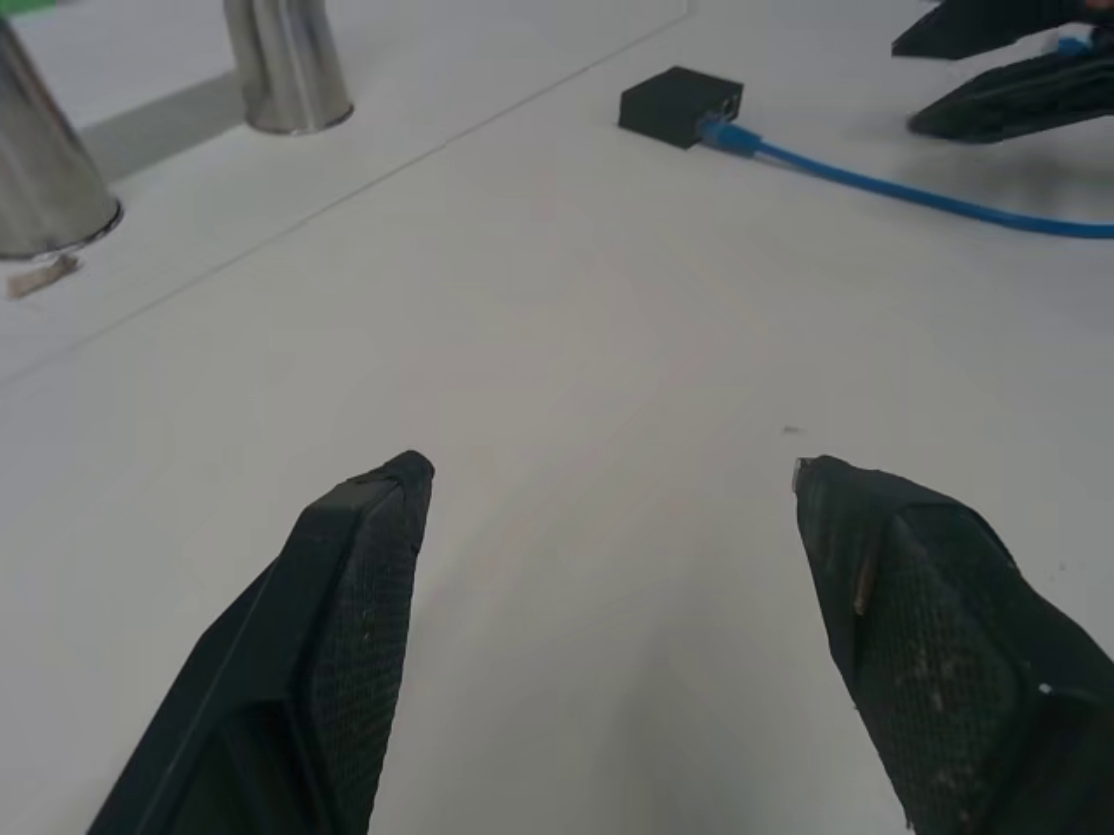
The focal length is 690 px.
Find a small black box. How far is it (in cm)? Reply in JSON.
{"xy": [667, 108], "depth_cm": 35.0}
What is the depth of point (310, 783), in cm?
6.2
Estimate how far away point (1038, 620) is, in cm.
6.1
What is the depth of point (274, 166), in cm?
34.7
